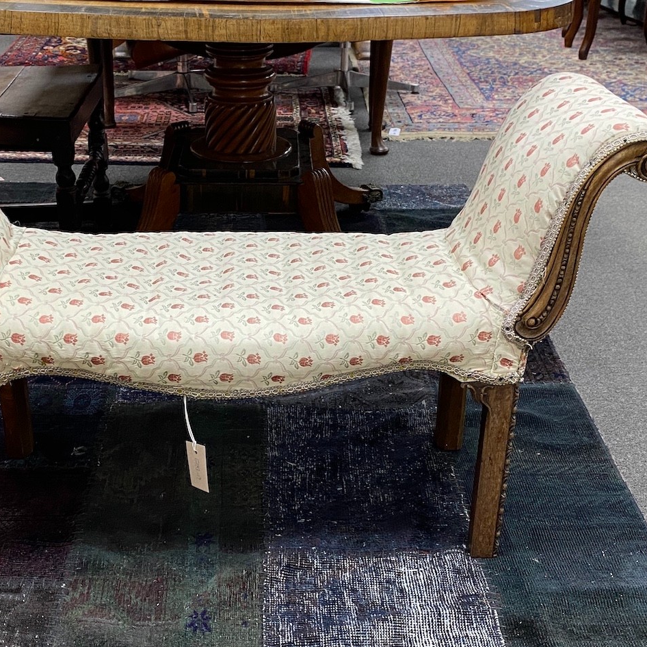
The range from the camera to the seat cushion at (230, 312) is 78.1in.
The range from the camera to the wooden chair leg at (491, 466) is 81.3in.
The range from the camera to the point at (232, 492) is 89.2in.
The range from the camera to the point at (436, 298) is 78.7in.
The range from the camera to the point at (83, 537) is 85.2in.
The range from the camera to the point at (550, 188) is 75.2in.
